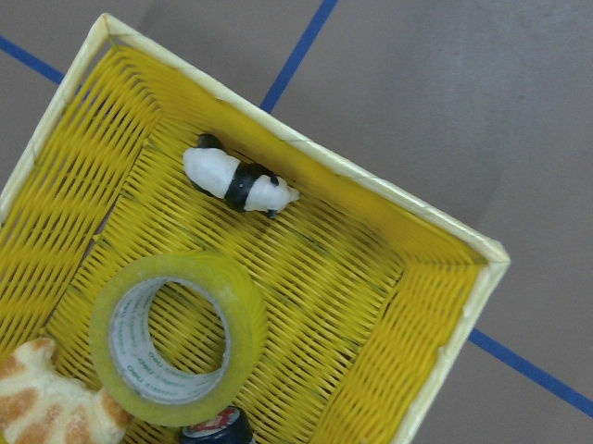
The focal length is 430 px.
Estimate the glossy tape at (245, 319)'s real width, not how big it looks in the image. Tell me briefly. Edge to edge, the glossy tape at (245, 319) spans 11.9 cm.
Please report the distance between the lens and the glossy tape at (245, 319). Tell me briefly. From the lens, the glossy tape at (245, 319) is about 27.5 cm away.
